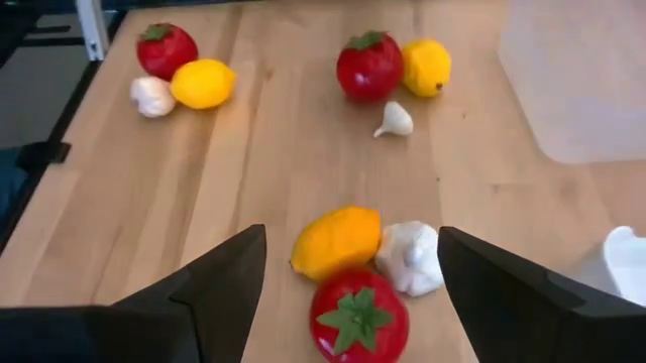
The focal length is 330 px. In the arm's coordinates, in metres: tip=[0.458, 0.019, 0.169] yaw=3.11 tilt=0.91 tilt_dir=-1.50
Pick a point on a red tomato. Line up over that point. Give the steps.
Red tomato: pixel (358, 315)
Going straight down, the gripper lands at: (365, 305)
Gap right in the picture ~ -0.005 m
Gap up in the picture ~ -0.005 m
Picture right, in the arm's axes = (cos(yaw), sin(yaw)) = (cos(3.11), sin(3.11)) = (-1.000, 0.032)
Picture up, in the arm's axes = (-sin(yaw), cos(yaw)) = (-0.032, -1.000)
Move = gap right * picture right + gap up * picture up = -0.005 * (-1.000, 0.032) + (-0.005) * (-0.032, -1.000) = (0.005, 0.005) m
New position = tip + move = (0.458, 0.019) + (0.005, 0.005) = (0.463, 0.024) m
Length of the move = sqrt(0.005**2 + 0.005**2) = 0.007 m
Lined up before the move (within 0.02 m)? 0.007 < 0.02, so yes
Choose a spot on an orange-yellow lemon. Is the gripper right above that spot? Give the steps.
Orange-yellow lemon: pixel (335, 240)
Going straight down, the gripper lands at: (365, 305)
Gap right in the picture ~ -0.020 m
Gap up in the picture ~ 0.048 m
Picture right, in the arm's axes = (cos(yaw), sin(yaw)) = (cos(3.11), sin(3.11)) = (-1.000, 0.032)
Picture up, in the arm's axes = (-sin(yaw), cos(yaw)) = (-0.032, -1.000)
Move = gap right * picture right + gap up * picture up = -0.020 * (-1.000, 0.032) + 0.048 * (-0.032, -1.000) = (0.018, -0.049) m
New position = tip + move = (0.458, 0.019) + (0.018, -0.049) = (0.476, -0.030) m
Length of the move = sqrt(0.018**2 + (-0.049)**2) = 0.052 m
Lined up (within 0.02 m)? 0.052 >= 0.02, so no
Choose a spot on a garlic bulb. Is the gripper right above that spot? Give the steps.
Garlic bulb: pixel (413, 255)
Going straight down, the gripper lands at: (365, 305)
Gap right in the picture ~ 0.035 m
Gap up in the picture ~ 0.035 m
Picture right, in the arm's axes = (cos(yaw), sin(yaw)) = (cos(3.11), sin(3.11)) = (-1.000, 0.032)
Picture up, in the arm's axes = (-sin(yaw), cos(yaw)) = (-0.032, -1.000)
Move = gap right * picture right + gap up * picture up = 0.035 * (-1.000, 0.032) + 0.035 * (-0.032, -1.000) = (-0.036, -0.034) m
New position = tip + move = (0.458, 0.019) + (-0.036, -0.034) = (0.422, -0.015) m
Length of the move = sqrt((-0.036)**2 + (-0.034)**2) = 0.050 m
Lined up (within 0.02 m)? 0.050 >= 0.02, so no
